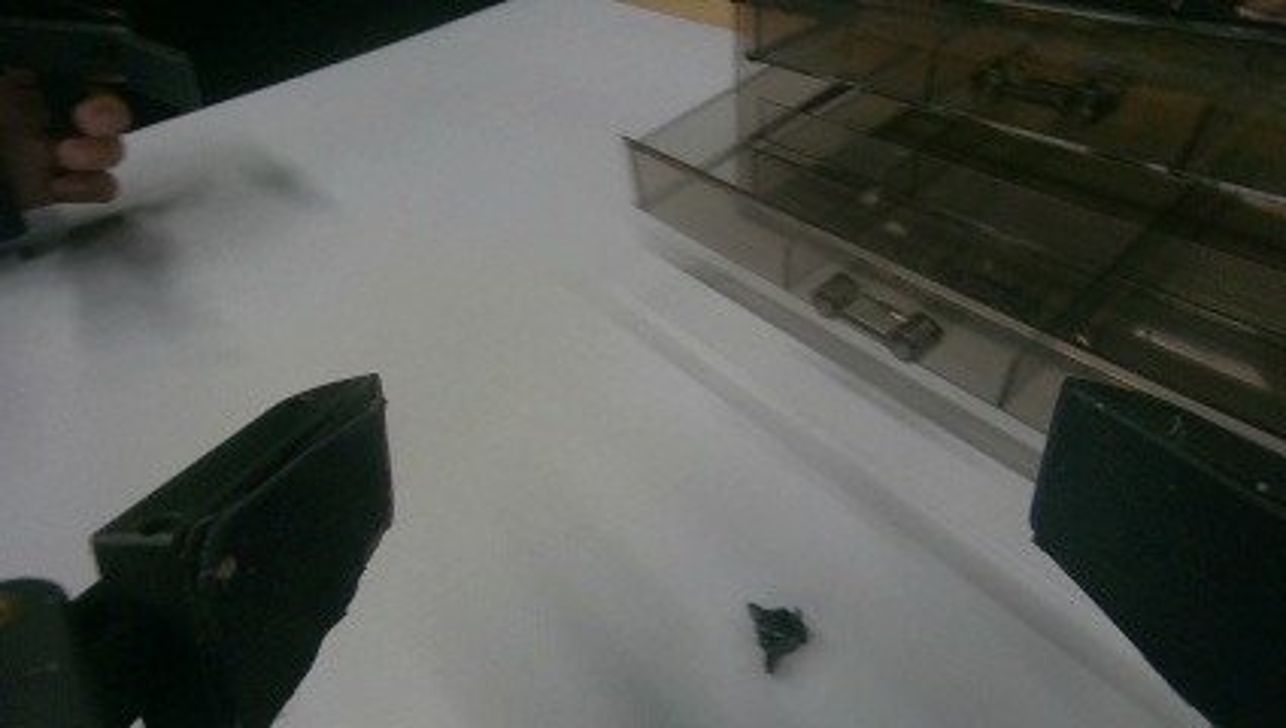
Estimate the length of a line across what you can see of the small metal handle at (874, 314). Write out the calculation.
Real size ≈ 3.3 cm
Edges: (824, 286), (932, 348)
Size in pixels = √((932 − 824)² + (348 − 286)²) = 125 px
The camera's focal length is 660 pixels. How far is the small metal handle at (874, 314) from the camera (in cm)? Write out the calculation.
Distance = focal length × real size ÷ size in pixels = 660 × 3.3 ÷ 125 = 17.4 cm
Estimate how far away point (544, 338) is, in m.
0.26
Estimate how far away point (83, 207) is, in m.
0.39
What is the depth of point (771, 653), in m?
0.16
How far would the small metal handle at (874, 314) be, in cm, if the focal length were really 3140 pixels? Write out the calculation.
Distance = focal length × real size ÷ size in pixels = 3140 × 3.3 ÷ 125 = 82.9 cm
